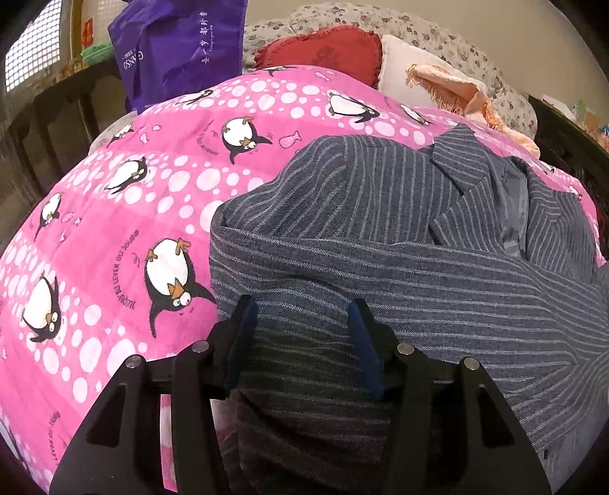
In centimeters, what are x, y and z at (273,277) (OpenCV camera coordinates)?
(-1.4, 1.4, 11.3)

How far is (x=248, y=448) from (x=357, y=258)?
0.102 meters

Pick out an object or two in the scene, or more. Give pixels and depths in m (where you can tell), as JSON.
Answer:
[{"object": "peach towel", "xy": [456, 95], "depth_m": 0.447}, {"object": "grey pinstriped suit jacket", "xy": [380, 236]}, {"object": "red heart cushion", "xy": [324, 50], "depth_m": 0.525}, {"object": "pink penguin quilt", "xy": [133, 198], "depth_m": 0.145}, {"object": "floral duvet", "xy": [437, 34]}, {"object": "white pillow", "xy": [397, 66], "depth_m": 0.506}]

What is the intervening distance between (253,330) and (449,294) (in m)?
0.106

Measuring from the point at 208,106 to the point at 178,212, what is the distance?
14.7 cm

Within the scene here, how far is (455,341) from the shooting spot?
0.098 metres

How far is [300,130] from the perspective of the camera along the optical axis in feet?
0.630

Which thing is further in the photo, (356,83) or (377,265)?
(356,83)

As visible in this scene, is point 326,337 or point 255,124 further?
point 255,124

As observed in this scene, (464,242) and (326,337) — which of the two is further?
(464,242)

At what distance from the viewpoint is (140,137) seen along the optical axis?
0.200 meters

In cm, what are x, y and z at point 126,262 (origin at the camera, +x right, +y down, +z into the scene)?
(-11.1, 0.8, 11.8)

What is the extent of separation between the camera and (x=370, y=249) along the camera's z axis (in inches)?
4.37

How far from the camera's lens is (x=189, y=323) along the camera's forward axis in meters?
0.107

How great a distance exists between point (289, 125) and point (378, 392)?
21.1 cm

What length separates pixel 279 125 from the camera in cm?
19.5

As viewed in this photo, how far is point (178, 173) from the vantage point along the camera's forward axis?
0.163 m

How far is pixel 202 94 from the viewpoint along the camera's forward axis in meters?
0.224
